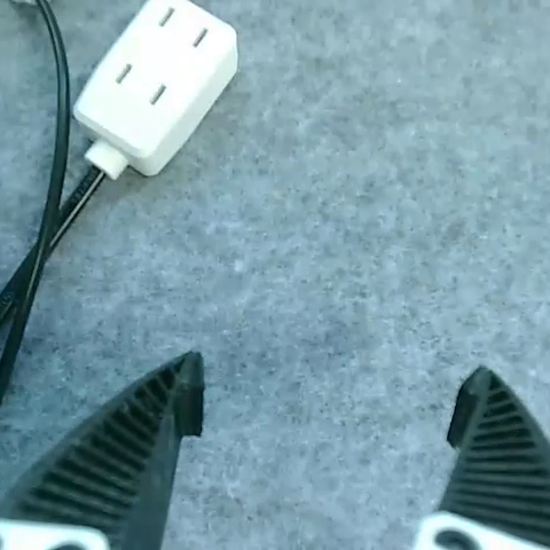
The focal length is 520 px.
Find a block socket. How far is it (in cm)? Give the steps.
Position in the image: (157, 86)
Endpoints: (113, 46), (205, 114)
Apparent size = √((205 - 113)² + (114 - 46)²) = 114 px
Actual size ≈ 3.2 cm
Distance = focal length × actual size / apparent size = 520 × 3.2 / 114 = 14.6 cm
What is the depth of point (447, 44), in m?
0.177
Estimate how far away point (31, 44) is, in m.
0.170
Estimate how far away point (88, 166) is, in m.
0.160
